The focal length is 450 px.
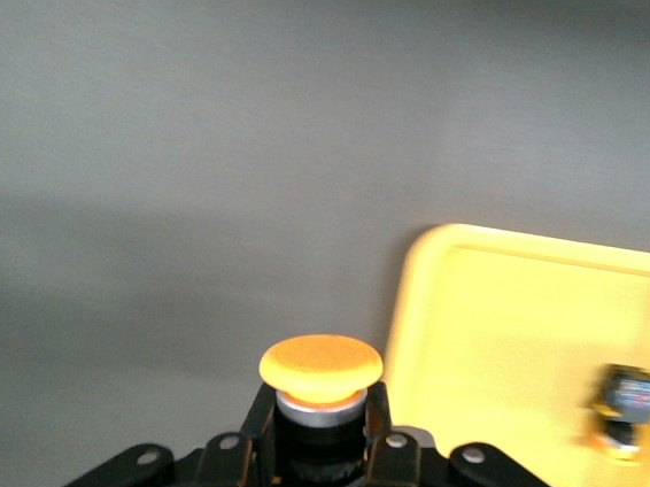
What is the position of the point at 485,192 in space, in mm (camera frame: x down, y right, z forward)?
(-40, 126, 346)

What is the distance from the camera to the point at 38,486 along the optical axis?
0.41m

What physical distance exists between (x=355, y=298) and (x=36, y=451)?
0.32 meters

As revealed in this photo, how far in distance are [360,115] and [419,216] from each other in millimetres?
91

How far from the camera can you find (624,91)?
1.074 feet

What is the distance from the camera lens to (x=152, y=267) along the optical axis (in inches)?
14.44

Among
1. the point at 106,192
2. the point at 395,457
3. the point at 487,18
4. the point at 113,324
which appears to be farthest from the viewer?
the point at 113,324

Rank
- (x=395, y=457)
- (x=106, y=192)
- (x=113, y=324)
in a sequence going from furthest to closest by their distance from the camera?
(x=113, y=324) > (x=106, y=192) > (x=395, y=457)

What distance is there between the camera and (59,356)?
385 mm

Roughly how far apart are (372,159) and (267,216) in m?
0.09

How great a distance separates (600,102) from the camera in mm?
330

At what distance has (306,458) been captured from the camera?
135 mm

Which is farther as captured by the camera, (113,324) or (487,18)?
(113,324)

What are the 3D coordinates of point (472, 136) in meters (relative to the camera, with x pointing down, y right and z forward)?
(-0.082, 0.113, 0.338)

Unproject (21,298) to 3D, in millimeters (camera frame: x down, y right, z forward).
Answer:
(45, -252, 374)

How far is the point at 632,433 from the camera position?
14.08 inches

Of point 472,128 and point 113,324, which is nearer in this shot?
point 472,128

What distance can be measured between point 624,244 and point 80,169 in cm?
43.7

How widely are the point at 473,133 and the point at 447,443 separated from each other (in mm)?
271

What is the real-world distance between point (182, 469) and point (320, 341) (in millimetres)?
60

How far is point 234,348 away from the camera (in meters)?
0.38

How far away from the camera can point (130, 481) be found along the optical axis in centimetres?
10.2

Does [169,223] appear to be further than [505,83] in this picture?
Yes
